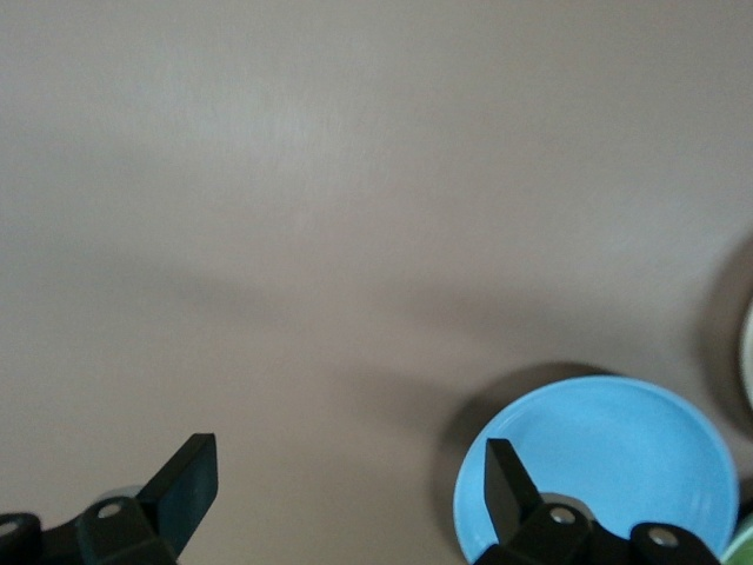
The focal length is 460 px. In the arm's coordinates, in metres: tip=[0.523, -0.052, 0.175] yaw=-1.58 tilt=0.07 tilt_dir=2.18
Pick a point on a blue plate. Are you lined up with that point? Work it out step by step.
Blue plate: at (600, 465)
Where the gripper would land: (380, 340)
Error right in the picture ≈ 0.166 m
Error up in the picture ≈ -0.097 m
Picture right, in the arm's axes = (cos(yaw), sin(yaw)) = (cos(-1.58), sin(-1.58)) = (-0.009, -1.000)
Picture up, in the arm's axes = (-sin(yaw), cos(yaw)) = (1.000, -0.009)
Move = error right · picture right + error up · picture up = 0.166 · (-0.009, -1.000) + (-0.097) · (1.000, -0.009) = (-0.098, -0.165) m
Goal = tip + move = (0.523, -0.052) + (-0.098, -0.165) = (0.425, -0.217) m
Length of the move = √((-0.098)² + (-0.165)²) = 0.192 m
Lined up (within 0.02 m)? 0.192 ≥ 0.02, so no
